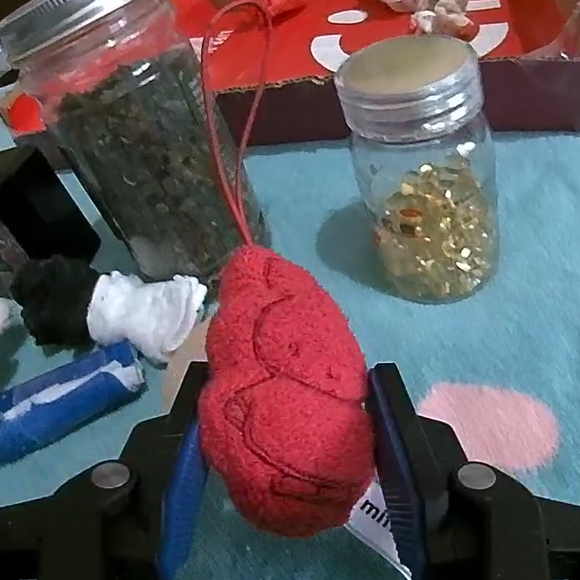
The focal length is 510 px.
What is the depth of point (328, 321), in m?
0.115
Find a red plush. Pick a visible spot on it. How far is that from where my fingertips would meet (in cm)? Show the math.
Where the fingertips would meet: at (292, 389), depth ≈ 12.9 cm
Red plush: at (285, 433), depth ≈ 9.6 cm
Forward = object depth − fingertip depth = 9.6 − 12.9 = -3.3 cm
Right of the fingertips ≈ -0.2 cm
Down from the fingertips ≈ 0.0 cm
Total distance = √(forward² + right² + down²) = √((-3.3)² + (-0.2)² + 0.0²) = 3.3 cm
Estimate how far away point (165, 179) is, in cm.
16.1
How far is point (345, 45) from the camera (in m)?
0.327
